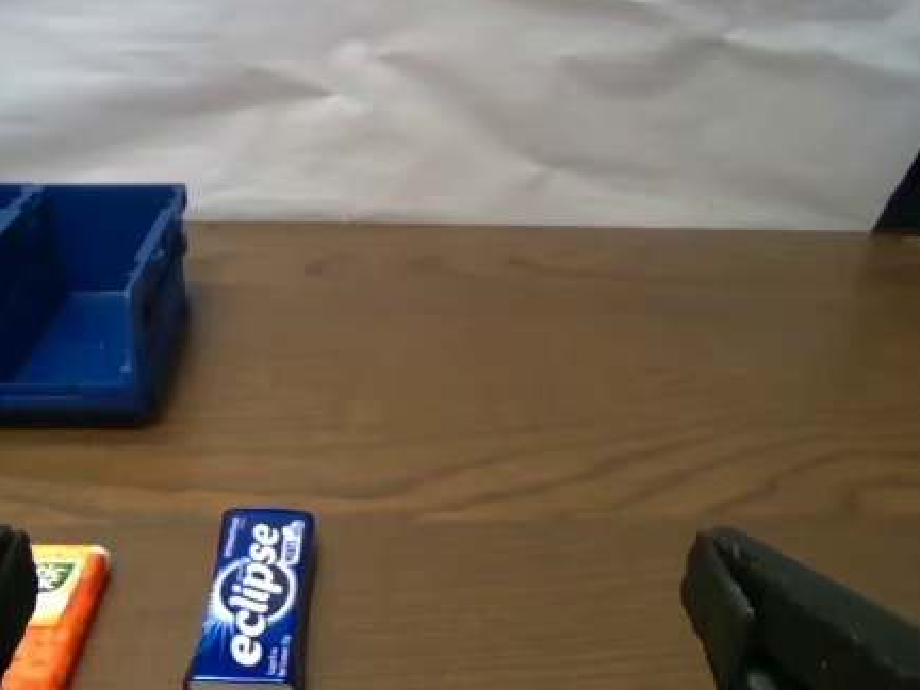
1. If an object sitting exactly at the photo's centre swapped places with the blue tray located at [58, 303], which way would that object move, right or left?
Left.
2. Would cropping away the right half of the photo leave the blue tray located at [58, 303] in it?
Yes.
